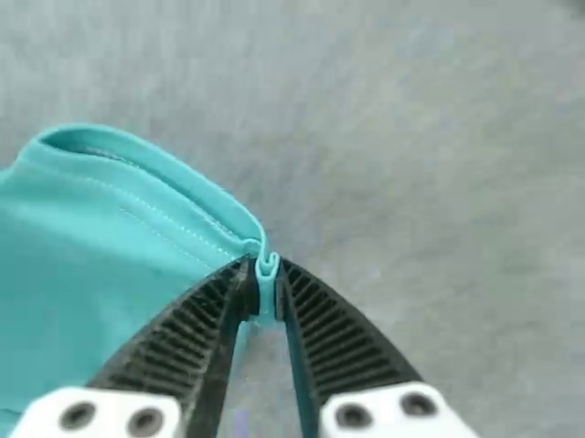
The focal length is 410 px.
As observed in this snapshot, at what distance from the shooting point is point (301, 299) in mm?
113

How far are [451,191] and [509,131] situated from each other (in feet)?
0.202

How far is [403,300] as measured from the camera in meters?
0.292

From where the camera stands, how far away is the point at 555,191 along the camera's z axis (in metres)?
0.309

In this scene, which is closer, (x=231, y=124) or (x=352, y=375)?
(x=352, y=375)

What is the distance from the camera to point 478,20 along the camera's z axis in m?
0.290

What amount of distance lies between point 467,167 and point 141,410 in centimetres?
27.8

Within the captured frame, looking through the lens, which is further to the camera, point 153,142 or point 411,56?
point 411,56

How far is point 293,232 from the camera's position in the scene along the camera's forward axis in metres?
0.275

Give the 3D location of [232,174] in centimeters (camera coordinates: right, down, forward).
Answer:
(-3.5, -2.5, 26.6)

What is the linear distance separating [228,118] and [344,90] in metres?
0.079

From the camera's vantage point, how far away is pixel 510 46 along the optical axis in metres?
0.296

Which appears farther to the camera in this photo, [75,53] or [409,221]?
[409,221]

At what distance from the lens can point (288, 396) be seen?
11.01 inches

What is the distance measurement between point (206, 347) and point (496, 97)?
0.285m

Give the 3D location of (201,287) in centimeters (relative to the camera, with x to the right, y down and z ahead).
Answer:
(-2.4, 2.0, 11.4)

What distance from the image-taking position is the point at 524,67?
0.979ft

